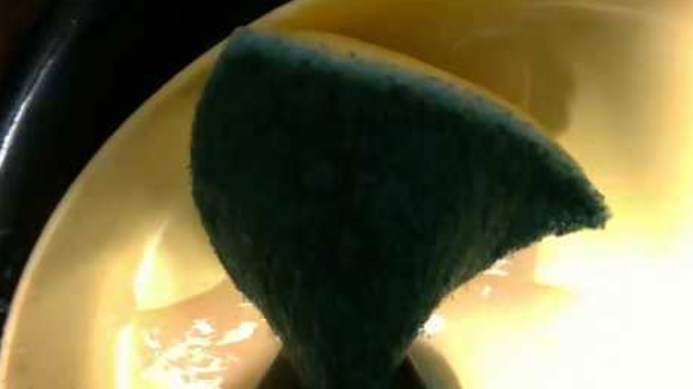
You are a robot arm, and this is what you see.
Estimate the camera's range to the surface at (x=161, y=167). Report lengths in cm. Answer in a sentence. Along the camera's viewing axis, the surface at (x=161, y=167) is 8.7cm out.
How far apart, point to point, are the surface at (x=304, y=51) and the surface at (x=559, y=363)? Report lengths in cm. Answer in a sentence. The distance from the surface at (x=304, y=51) to the surface at (x=559, y=363) is 9.3cm.
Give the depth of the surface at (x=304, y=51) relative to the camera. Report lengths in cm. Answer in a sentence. Relative to the camera, the surface at (x=304, y=51) sits at a depth of 6.9cm.
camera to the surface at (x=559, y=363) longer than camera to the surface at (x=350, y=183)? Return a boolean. True
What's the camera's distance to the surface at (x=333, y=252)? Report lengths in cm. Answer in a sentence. The image puts the surface at (x=333, y=252) at a depth of 7.1cm.
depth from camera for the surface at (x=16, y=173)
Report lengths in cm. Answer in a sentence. In camera coordinates, the surface at (x=16, y=173) has a depth of 8.0cm.
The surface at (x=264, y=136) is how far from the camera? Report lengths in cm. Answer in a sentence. The distance from the camera to the surface at (x=264, y=136) is 7.1cm.
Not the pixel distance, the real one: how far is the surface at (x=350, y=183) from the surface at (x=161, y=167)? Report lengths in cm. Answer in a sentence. The surface at (x=161, y=167) lies at a distance from the surface at (x=350, y=183) of about 3.7cm.
